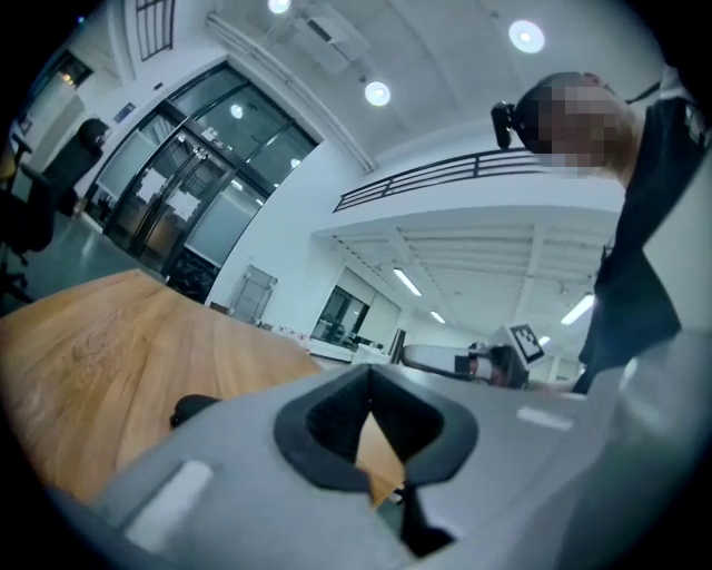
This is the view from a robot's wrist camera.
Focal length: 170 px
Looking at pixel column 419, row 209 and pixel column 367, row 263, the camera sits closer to pixel column 419, row 209.
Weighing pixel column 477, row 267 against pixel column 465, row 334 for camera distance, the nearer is pixel column 477, row 267.
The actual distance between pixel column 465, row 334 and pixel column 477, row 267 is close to 3.5 m.
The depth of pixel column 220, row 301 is 2.4 m.
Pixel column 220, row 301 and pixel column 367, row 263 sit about 3.3 m from each other.
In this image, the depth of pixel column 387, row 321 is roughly 5.8 m.
